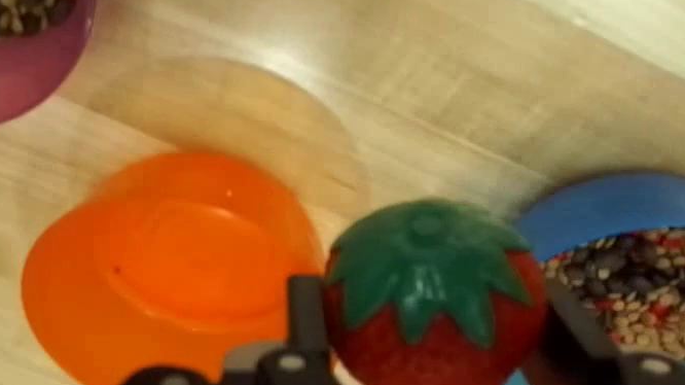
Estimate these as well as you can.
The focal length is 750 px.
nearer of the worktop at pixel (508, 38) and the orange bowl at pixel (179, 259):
the worktop
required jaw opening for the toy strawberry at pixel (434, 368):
4.3 centimetres
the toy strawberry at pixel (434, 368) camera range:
13.8 centimetres
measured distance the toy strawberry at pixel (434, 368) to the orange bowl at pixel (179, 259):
19.8 centimetres
